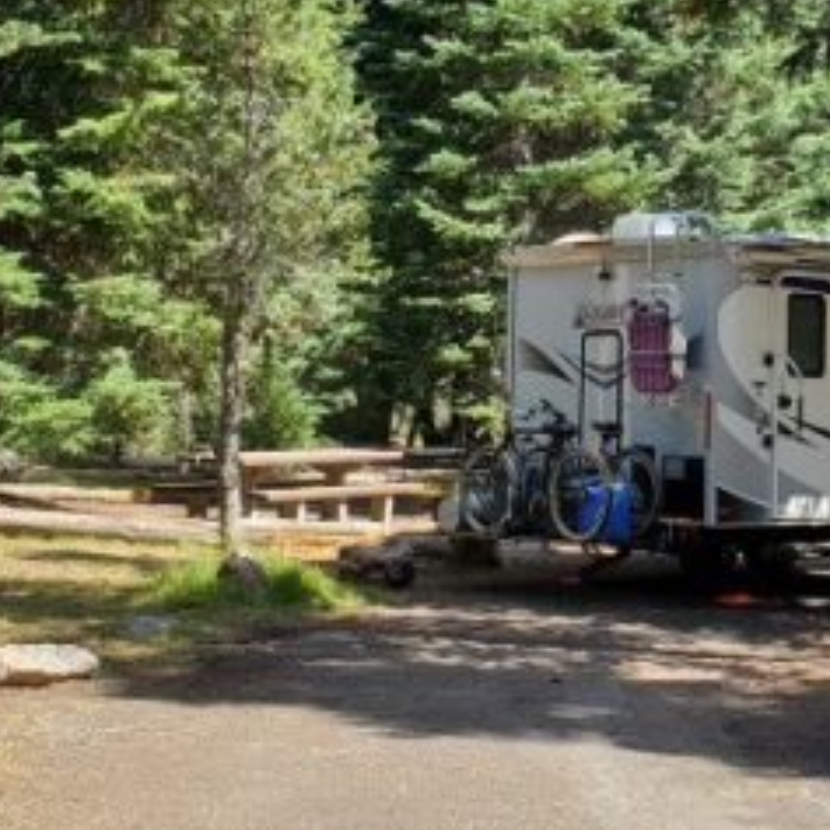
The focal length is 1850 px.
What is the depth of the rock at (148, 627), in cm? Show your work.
Opposite edges: (126, 627), (176, 627)
Actual size ≈ 31.9 cm
Apparent size = 176 − 126 = 50 px
Depth = focal length × actual size ÷ apparent size = 1850 × 31.9 ÷ 50 = 1180.3 cm
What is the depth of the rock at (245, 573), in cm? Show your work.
Opposite edges: (216, 571), (266, 571)
Actual size ≈ 35.7 cm
Apparent size = 266 − 216 = 50 px
Depth = focal length × actual size ÷ apparent size = 1850 × 35.7 ÷ 50 = 1320.9 cm
